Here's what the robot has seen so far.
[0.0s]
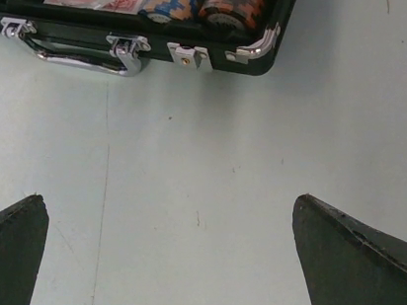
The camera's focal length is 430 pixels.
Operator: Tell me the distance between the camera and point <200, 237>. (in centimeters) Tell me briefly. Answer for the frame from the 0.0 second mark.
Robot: Approximately 26 centimetres.
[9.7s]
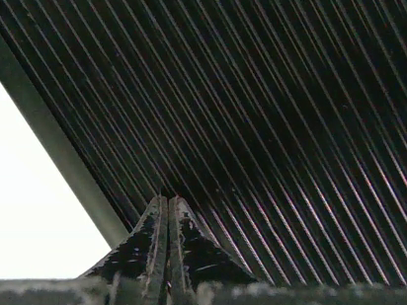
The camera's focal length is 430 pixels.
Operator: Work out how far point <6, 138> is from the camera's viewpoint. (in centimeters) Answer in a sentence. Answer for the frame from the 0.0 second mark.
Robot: The camera is 33 centimetres from point <6, 138>.
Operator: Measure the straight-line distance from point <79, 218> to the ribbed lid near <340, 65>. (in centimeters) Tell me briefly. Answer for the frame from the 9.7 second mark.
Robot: About 16 centimetres, straight-line.
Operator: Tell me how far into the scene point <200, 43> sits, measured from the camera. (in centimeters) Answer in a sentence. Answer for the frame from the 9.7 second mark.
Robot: It's about 14 centimetres away.
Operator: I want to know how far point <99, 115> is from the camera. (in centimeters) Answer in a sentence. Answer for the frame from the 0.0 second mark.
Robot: That's 32 centimetres.
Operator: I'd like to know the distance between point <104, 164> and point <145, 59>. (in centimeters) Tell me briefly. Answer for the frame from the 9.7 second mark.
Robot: ~4 centimetres
